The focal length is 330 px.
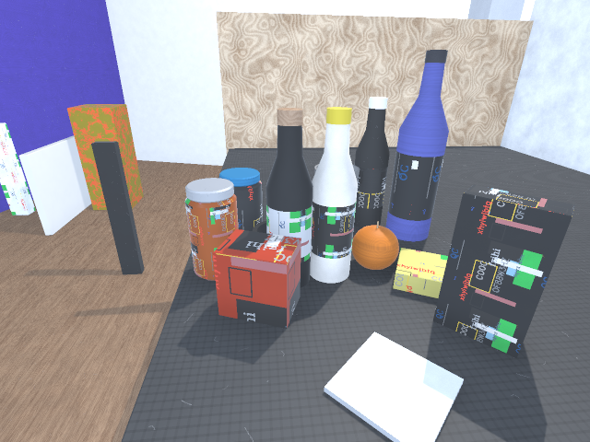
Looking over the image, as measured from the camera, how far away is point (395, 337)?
37.4 cm

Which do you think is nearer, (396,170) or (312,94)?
(396,170)

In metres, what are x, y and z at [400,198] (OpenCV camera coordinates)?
(0.179, -0.038, 0.564)

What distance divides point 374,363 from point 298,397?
84 millimetres

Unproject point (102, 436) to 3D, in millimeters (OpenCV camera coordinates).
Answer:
(-544, 612, 941)

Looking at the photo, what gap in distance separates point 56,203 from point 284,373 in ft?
7.674

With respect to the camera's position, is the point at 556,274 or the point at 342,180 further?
the point at 556,274

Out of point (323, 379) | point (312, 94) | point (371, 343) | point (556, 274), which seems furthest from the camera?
point (312, 94)

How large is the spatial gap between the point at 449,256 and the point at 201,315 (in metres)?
0.294

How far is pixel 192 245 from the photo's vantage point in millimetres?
454

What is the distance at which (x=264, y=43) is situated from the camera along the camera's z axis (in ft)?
3.649

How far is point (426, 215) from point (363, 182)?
0.121 m

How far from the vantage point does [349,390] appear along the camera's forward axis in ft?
0.996

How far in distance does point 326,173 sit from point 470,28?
1119 millimetres

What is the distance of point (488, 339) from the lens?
36.1 cm

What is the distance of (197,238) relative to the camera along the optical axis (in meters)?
0.438

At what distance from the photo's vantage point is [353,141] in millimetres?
1279

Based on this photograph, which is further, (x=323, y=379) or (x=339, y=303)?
(x=339, y=303)

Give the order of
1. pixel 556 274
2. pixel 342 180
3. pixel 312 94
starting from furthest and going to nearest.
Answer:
pixel 312 94, pixel 556 274, pixel 342 180

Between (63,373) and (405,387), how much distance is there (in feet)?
4.167

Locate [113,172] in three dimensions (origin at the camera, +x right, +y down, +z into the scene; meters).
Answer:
(-0.794, -0.212, 1.458)

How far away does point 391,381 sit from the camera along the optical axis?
313 mm

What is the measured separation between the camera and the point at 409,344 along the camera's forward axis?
1.193 feet
